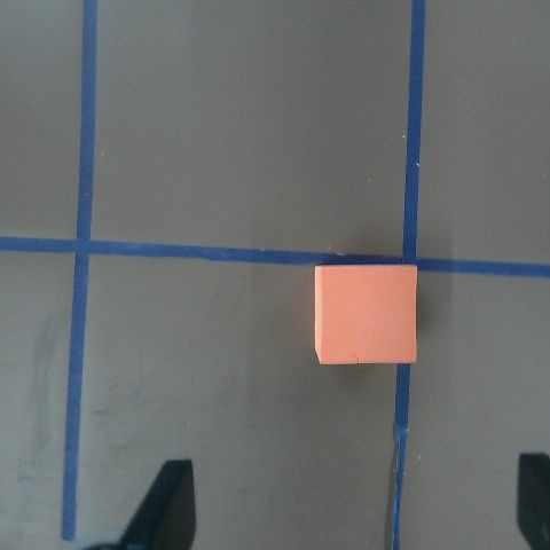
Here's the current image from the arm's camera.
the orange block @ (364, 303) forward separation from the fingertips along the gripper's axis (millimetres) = 170
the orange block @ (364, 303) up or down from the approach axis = up
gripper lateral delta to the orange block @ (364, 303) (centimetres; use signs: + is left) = -1.8
